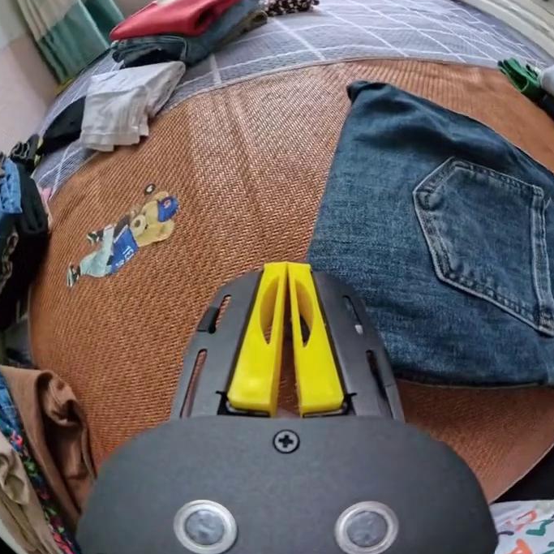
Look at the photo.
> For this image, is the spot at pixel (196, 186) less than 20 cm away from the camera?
no
